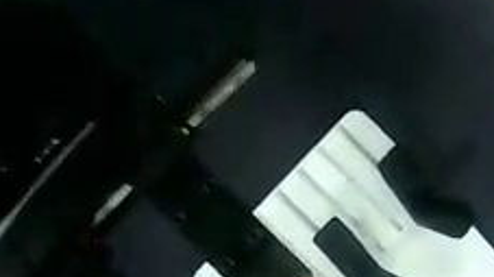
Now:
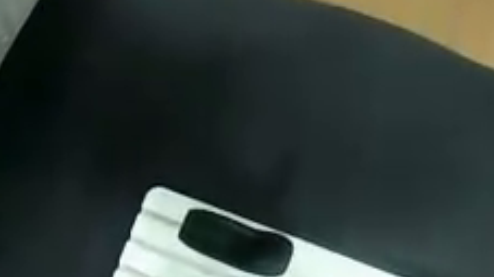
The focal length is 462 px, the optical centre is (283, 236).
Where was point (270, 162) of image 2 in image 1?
[458, 137]
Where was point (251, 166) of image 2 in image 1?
[441, 133]
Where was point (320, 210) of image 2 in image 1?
[485, 199]
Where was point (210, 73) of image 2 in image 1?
[430, 34]
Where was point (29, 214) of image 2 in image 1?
hidden
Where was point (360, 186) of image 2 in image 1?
out of view
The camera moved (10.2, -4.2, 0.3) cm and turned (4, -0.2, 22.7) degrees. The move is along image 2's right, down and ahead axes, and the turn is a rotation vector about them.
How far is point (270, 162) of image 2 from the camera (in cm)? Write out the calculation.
In image 1: (458, 137)
Lens distortion: too large to triangulate
Depth by eye ≈ 31.0 cm
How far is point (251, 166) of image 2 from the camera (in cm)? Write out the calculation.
In image 1: (441, 133)
Lens distortion: too large to triangulate
Depth by eye ≈ 30.9 cm
